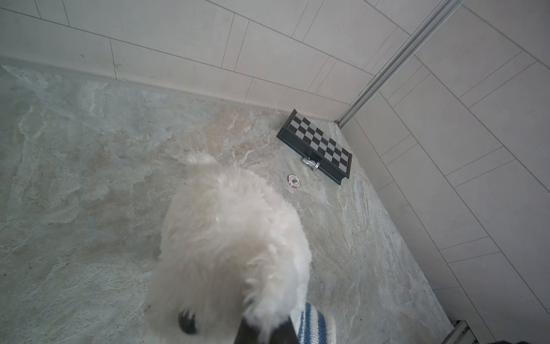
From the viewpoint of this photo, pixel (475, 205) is 525 millimetres away.
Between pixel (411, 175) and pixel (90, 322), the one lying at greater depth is pixel (411, 175).
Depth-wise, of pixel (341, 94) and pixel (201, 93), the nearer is pixel (201, 93).
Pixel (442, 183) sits 580 millimetres from the camera.
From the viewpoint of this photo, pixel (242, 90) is 592 millimetres away.
